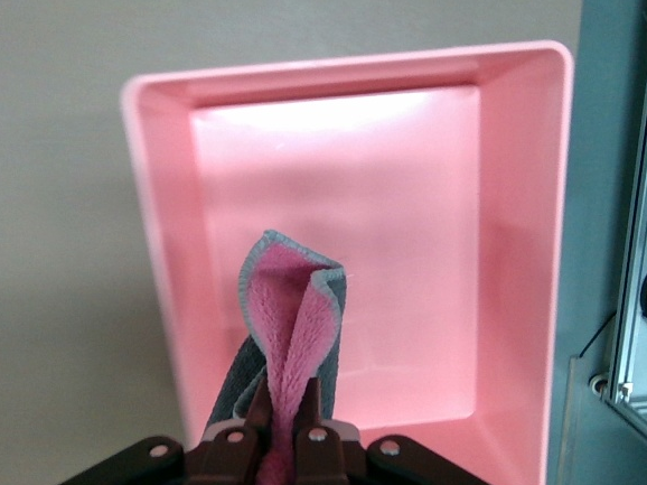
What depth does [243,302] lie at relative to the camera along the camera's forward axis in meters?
0.16

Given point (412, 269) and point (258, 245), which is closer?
point (258, 245)

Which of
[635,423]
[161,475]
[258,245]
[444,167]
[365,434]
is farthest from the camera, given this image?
[635,423]

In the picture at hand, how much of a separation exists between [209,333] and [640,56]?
1269 millimetres

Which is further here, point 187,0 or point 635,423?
point 635,423

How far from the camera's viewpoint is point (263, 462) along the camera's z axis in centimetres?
12.1

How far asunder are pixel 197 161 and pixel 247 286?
0.19 meters

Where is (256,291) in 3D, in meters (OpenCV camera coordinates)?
(-0.026, 0.019, 0.166)

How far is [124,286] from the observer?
14.03 inches

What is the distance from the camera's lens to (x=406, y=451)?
107 millimetres

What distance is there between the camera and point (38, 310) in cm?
35.7

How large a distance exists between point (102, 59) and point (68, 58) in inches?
0.95

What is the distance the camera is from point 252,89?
0.28 metres

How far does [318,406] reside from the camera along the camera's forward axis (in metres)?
0.14

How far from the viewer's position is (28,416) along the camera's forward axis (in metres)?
0.38

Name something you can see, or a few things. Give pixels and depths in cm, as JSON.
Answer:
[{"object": "cloth", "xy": [294, 308], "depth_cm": 16.8}, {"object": "bin", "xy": [523, 262], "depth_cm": 30.6}]

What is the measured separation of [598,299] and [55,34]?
4.631 feet

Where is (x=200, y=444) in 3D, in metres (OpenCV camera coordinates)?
(-0.034, 0.056, 0.120)
